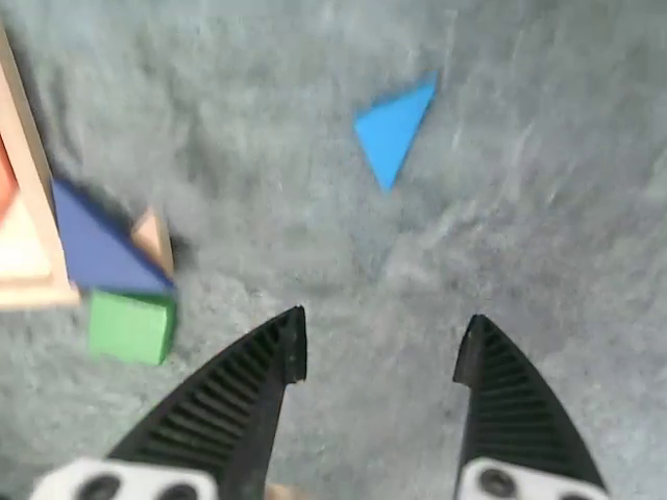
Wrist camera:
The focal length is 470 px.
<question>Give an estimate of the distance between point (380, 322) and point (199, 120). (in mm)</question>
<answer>Roughly 124 mm.</answer>
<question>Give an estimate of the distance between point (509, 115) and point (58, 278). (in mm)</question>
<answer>Roughly 206 mm.</answer>
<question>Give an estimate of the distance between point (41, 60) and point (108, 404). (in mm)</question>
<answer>Roughly 174 mm.</answer>
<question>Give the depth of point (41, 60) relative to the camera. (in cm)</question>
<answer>Roughly 18.6 cm from the viewpoint.</answer>
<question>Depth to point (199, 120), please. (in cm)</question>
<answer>About 19.3 cm.</answer>
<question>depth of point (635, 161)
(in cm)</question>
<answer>Looks like 19.4 cm.</answer>
